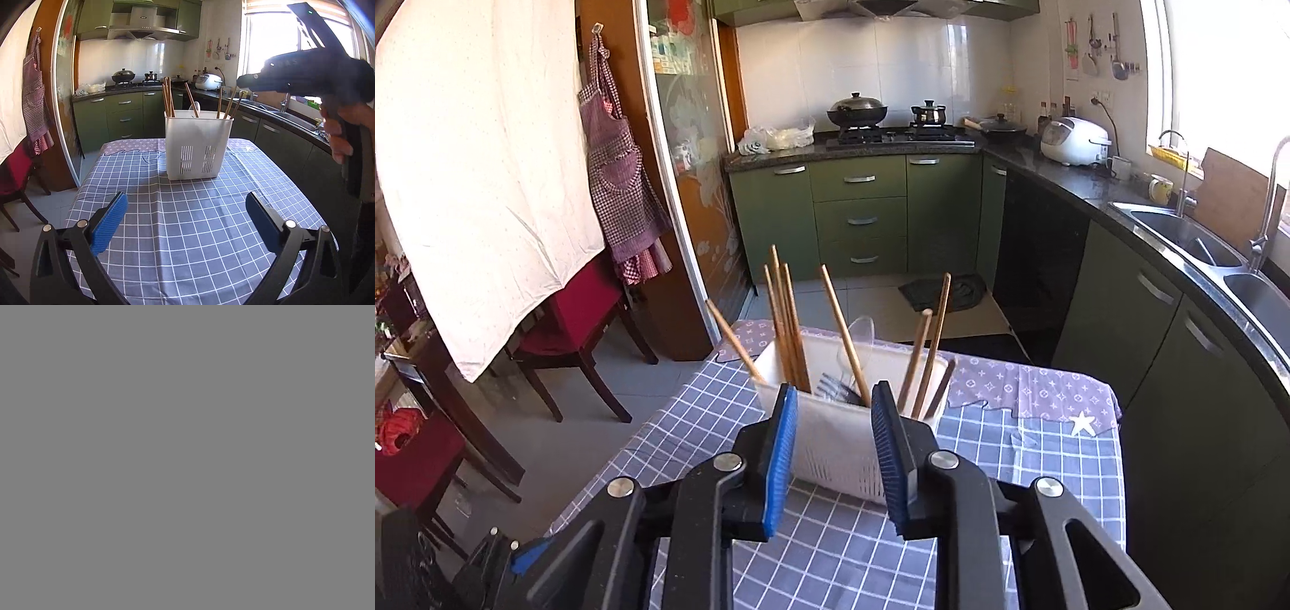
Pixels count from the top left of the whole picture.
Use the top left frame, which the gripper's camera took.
From the viewpoint of this photo, the desk at (183, 235) is 226 millimeters away.
From the viewpoint of this photo, the table at (164, 235) is 222 millimeters away.
From the viewpoint of this photo, the surface at (139, 175) is 356 millimeters away.
